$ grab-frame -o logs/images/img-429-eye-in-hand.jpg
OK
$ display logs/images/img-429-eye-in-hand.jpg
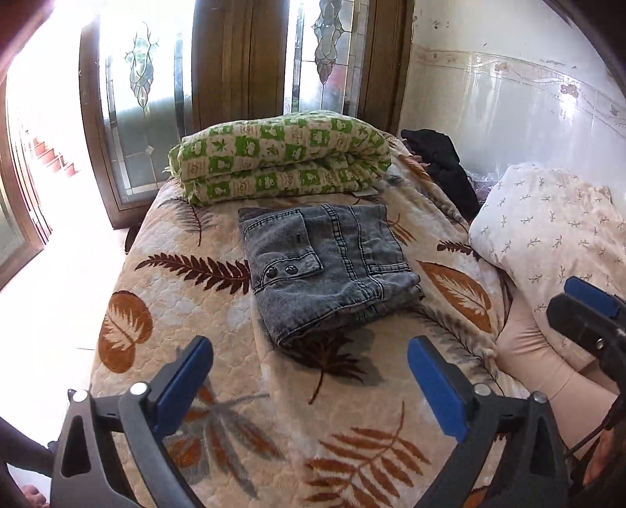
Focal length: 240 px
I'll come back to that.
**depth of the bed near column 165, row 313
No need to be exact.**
265 millimetres.

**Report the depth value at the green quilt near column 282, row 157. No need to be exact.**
403 millimetres.

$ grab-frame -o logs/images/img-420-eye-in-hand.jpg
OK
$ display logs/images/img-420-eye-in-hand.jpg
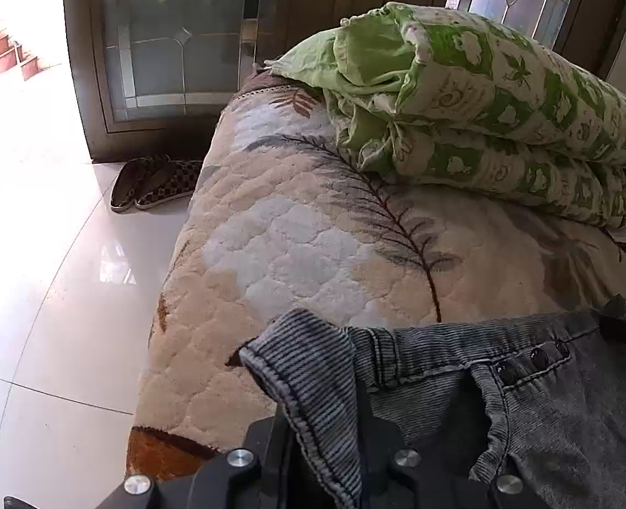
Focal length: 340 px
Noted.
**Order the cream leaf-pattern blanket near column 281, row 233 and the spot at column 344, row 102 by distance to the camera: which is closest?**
The cream leaf-pattern blanket near column 281, row 233.

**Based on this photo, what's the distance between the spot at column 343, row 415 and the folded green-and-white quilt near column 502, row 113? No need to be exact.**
208 millimetres.

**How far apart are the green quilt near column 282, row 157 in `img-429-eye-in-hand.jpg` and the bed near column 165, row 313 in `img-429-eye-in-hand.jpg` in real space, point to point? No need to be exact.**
325 millimetres.

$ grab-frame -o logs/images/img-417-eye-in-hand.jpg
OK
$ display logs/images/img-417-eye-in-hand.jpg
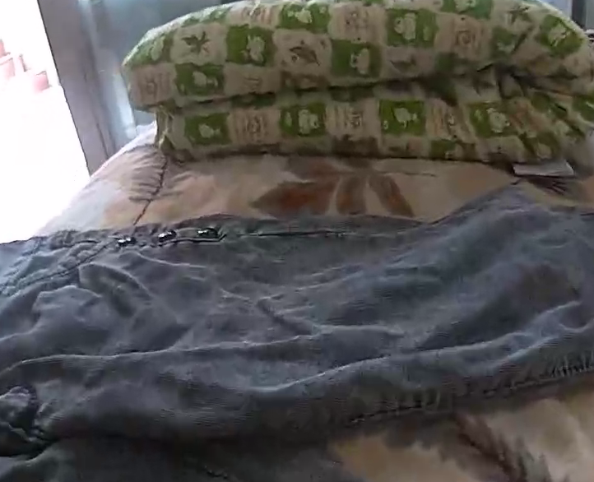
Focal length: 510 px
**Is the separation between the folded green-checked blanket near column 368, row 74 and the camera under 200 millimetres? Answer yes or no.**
No.

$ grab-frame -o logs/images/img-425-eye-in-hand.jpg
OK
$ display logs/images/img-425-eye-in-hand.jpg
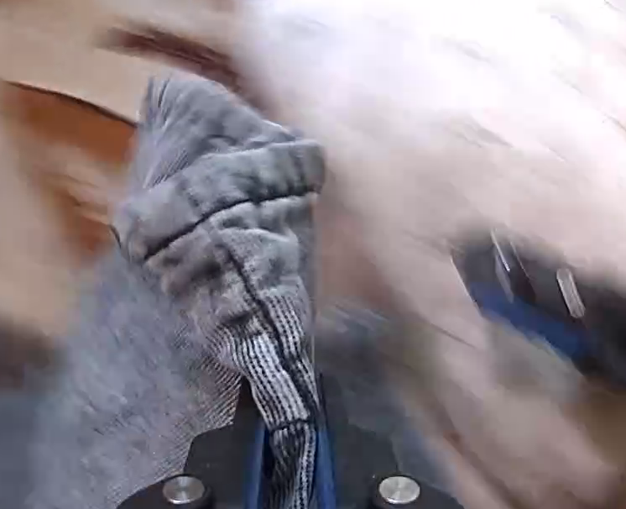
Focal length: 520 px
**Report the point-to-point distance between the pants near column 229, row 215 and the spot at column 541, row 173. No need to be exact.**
162 millimetres.

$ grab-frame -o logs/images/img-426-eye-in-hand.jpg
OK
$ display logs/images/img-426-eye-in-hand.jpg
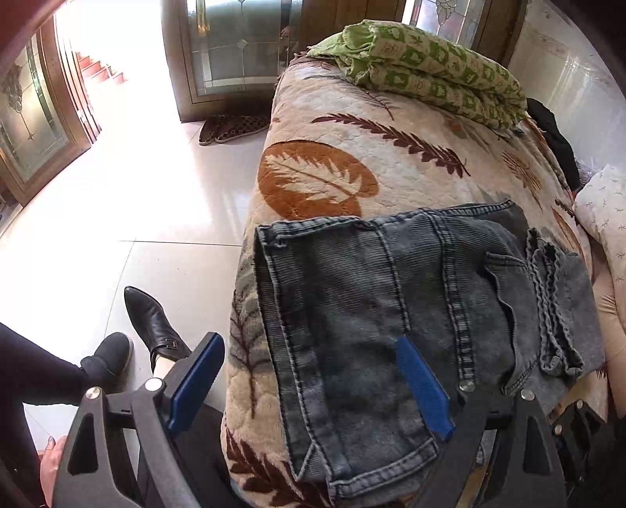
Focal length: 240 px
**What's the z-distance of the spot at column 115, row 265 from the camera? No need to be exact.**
583 millimetres.

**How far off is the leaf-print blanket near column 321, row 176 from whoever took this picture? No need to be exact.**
217 millimetres.

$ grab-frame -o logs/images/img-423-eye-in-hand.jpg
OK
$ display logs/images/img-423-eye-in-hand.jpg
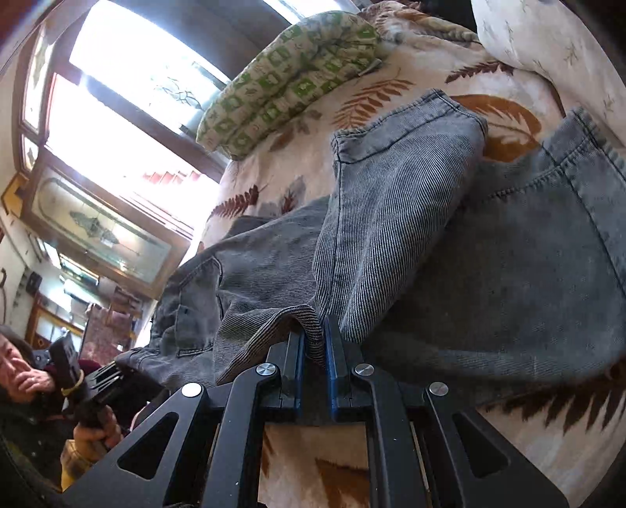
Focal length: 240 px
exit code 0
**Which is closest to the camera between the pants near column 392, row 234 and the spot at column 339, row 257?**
The pants near column 392, row 234.

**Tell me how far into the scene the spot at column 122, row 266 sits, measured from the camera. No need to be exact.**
1769 millimetres.

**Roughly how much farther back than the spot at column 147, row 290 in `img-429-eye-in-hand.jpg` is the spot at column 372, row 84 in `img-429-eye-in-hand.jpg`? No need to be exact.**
561 millimetres.

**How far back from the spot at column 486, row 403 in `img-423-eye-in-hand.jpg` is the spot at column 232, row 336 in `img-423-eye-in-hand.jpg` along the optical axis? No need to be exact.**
59 millimetres.

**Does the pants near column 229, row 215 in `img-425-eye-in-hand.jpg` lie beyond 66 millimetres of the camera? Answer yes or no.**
Yes.

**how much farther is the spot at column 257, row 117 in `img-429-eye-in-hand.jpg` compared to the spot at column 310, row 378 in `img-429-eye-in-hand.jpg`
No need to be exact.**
653 millimetres.

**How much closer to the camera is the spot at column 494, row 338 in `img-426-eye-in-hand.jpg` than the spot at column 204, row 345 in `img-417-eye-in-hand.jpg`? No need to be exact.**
158 millimetres.

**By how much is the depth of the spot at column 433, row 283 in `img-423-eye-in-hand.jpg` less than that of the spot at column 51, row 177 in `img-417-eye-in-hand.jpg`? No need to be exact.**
1617 millimetres.

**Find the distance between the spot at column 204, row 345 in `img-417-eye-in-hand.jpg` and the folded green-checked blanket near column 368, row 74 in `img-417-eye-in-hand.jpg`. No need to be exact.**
286 millimetres.

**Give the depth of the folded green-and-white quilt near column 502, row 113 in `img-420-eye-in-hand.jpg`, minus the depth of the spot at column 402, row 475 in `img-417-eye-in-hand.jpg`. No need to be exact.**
-28 millimetres.

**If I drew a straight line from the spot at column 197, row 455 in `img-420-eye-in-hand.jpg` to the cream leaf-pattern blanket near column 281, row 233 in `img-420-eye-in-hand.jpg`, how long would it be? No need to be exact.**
139 millimetres.

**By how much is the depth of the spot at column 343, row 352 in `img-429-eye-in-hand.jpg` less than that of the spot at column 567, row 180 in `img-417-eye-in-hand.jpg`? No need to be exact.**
165 millimetres.

